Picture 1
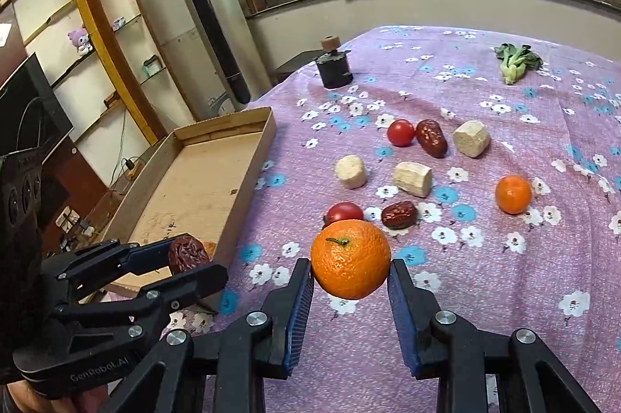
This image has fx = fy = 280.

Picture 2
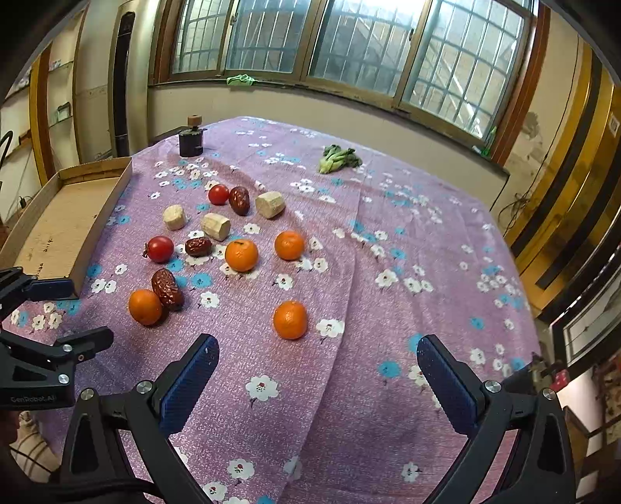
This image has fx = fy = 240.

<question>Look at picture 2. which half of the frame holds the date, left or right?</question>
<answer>left</answer>
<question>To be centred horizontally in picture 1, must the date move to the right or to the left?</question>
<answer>left</answer>
